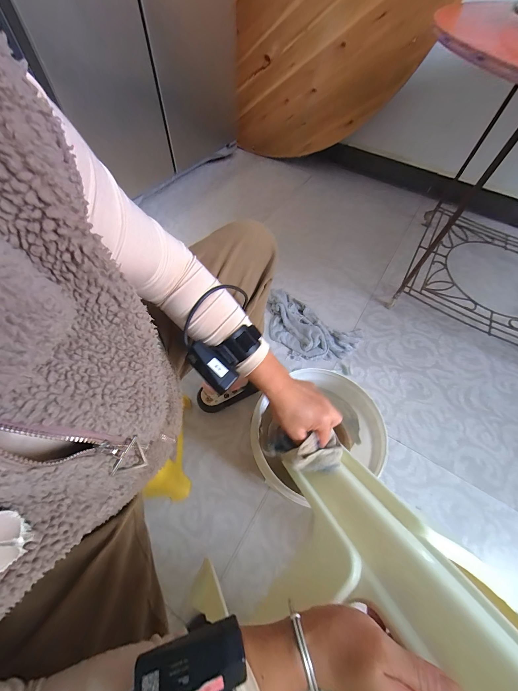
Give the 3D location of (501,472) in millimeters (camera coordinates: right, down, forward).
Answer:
(641, 336, 696)

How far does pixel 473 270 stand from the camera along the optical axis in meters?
1.09

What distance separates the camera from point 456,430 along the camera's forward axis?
29.62 inches

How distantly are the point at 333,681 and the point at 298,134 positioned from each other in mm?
1759

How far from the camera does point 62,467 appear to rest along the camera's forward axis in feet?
0.51

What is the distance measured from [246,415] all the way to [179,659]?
62.0cm

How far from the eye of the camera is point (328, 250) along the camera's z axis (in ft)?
3.38

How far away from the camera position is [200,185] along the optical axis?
1.20 metres

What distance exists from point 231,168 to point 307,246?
68.1 centimetres

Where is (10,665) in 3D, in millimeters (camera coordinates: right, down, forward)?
(-193, 248, 204)

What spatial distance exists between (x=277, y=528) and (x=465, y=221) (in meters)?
1.35

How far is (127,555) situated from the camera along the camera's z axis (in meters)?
0.31

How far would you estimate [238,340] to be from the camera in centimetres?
33.5

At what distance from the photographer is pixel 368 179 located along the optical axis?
1.40m

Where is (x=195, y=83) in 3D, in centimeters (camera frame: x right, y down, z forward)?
(-31.4, -128.9, 129.6)

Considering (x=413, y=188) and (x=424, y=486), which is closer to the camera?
(x=424, y=486)

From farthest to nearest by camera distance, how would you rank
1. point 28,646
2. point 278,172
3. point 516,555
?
point 278,172 → point 516,555 → point 28,646

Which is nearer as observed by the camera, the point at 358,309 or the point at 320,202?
the point at 358,309

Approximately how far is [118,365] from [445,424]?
0.88m

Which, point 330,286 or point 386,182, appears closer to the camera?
point 330,286

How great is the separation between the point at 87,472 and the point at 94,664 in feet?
0.50

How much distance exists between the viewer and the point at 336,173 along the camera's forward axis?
4.600 ft

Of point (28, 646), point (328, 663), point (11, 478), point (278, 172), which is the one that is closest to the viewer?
point (11, 478)
